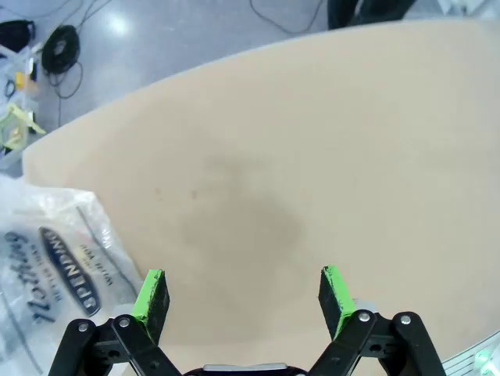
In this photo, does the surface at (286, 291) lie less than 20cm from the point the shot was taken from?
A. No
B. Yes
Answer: A
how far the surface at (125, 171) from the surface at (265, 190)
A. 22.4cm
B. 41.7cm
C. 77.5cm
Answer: A
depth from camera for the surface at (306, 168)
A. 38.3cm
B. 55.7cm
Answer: A
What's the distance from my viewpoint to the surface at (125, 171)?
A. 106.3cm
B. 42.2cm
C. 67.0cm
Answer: B
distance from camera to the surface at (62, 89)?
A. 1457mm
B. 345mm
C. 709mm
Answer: A
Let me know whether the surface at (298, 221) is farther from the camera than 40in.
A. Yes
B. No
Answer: B
